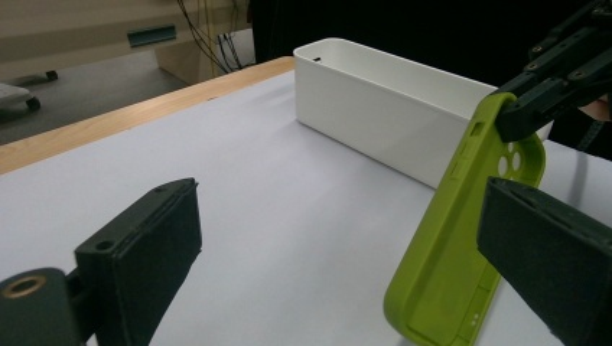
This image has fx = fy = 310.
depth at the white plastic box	31.4 cm
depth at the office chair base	142.5 cm
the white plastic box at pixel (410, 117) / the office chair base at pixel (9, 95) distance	186.1 cm
